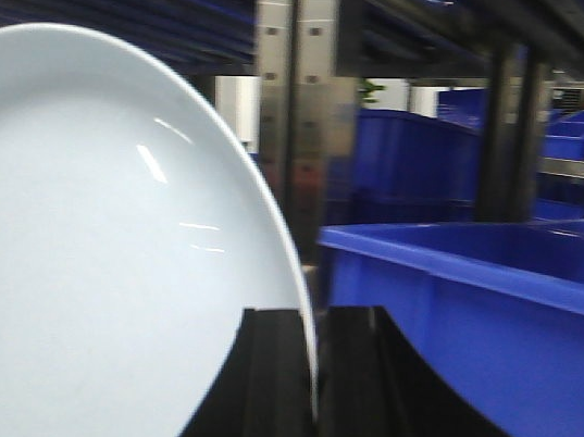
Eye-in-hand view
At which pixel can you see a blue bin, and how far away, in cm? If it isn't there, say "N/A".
(506, 324), 36.3 cm
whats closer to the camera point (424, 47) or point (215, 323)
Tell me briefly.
Looking at point (424, 47) and point (215, 323), the camera sits closer to point (215, 323).
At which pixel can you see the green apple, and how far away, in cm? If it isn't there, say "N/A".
N/A
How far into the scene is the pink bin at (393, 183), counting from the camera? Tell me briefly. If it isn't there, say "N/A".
N/A
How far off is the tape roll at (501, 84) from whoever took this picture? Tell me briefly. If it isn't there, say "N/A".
N/A
